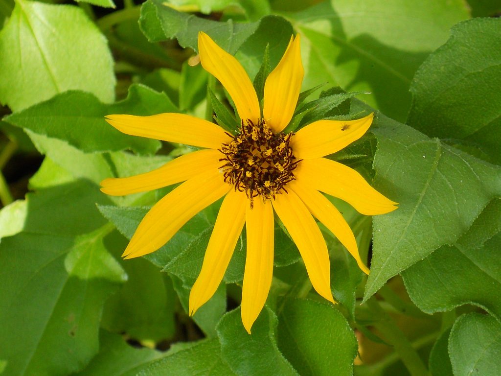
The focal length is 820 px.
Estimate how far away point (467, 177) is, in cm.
17.4
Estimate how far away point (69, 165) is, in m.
0.244
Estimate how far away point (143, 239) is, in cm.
18.1
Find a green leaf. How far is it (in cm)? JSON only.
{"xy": [90, 119], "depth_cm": 22.4}
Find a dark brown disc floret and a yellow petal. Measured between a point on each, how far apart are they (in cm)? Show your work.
Dark brown disc floret: pixel (258, 160), depth ~ 18.7 cm
Yellow petal: pixel (257, 260), depth ~ 18.1 cm
Difference in the image plane ~ 2.2 cm
Depth difference = 18.7 - 18.1 = 0.6 cm
Straight-line distance = sqrt(difference in the image plane**2 + depth difference**2) = sqrt(2.2**2 + 0.6**2) = 2.3 cm
